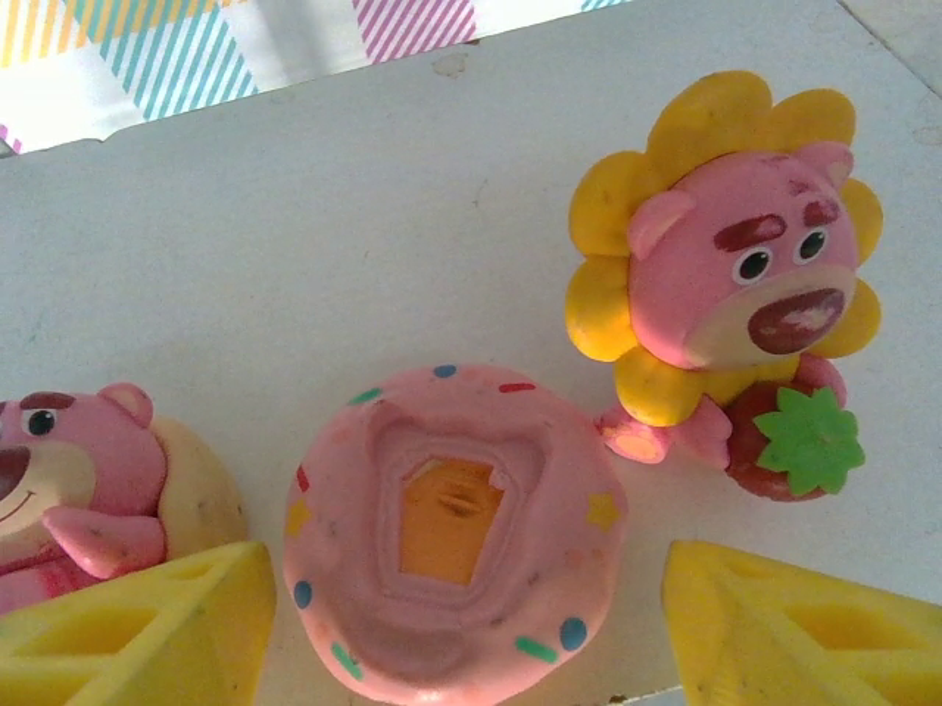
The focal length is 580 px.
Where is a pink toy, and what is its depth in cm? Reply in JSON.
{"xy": [457, 522], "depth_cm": 10.4}
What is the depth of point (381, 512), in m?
0.10
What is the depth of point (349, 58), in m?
0.44
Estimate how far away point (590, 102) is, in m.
0.17
